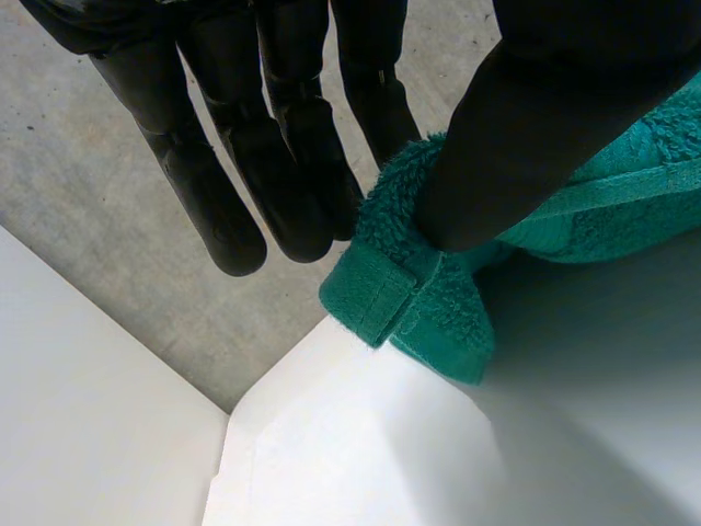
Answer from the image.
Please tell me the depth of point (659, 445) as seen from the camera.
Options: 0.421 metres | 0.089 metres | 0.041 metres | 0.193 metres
0.193 metres
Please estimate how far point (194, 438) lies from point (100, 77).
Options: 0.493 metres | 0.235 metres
0.493 metres
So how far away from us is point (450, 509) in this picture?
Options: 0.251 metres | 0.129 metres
0.251 metres
